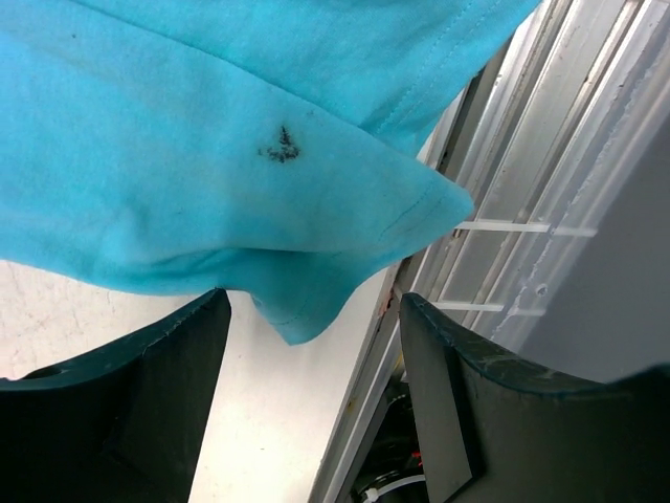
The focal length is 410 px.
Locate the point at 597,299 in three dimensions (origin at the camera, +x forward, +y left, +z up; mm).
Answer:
(241, -160, -26)

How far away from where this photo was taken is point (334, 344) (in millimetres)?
216

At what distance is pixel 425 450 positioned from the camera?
111 millimetres

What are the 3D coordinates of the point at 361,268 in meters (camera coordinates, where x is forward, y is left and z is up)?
(0.166, -0.014, -0.005)

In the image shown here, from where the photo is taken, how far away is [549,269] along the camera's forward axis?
219mm

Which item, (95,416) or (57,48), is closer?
(95,416)

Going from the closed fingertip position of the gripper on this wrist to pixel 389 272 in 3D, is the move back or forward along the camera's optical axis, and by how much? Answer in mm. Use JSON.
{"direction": "forward", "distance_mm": 50}

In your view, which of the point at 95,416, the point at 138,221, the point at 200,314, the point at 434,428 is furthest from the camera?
the point at 138,221

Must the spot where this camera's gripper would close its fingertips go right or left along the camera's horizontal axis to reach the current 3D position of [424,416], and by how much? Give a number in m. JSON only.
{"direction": "right", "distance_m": 0.032}

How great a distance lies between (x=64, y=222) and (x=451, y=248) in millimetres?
163

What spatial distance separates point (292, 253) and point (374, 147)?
5.4 cm

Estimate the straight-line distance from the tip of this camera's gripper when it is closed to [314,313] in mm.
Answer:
24

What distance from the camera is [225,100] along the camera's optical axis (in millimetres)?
121

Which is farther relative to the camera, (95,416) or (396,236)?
(396,236)

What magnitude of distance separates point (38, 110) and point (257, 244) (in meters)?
0.078

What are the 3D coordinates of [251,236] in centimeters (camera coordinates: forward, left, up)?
(15.0, 2.7, 0.7)

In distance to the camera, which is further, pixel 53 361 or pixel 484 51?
pixel 53 361

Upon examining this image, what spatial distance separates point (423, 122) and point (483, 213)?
0.219ft

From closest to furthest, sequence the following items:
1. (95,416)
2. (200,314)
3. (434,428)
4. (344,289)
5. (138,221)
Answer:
(95,416) < (434,428) < (200,314) < (138,221) < (344,289)

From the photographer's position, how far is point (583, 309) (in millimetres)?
244

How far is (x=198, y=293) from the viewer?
0.168 metres

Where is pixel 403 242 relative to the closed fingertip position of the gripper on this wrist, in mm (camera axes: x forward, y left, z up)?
(5, -34, 22)

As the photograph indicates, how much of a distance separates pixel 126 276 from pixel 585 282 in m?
0.235

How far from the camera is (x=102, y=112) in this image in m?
0.122

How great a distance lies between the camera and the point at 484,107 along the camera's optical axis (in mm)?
163

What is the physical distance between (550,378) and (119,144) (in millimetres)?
132

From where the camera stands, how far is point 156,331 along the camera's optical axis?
0.103 m
